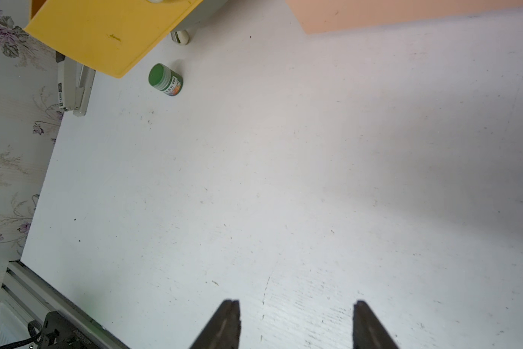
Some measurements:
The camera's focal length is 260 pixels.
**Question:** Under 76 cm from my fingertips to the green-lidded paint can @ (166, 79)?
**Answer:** yes

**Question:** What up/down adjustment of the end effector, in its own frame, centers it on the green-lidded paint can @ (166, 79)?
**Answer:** up 3.2 cm

